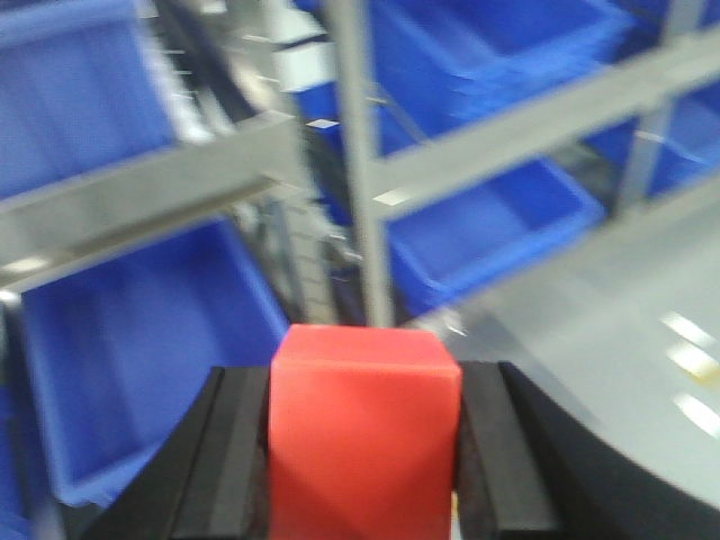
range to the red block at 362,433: 9.5 centimeters
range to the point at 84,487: 73.2 centimeters
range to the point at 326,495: 9.7 centimeters
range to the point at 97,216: 56.3 centimeters
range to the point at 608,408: 124.2 centimeters
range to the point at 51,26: 45.2 centimeters
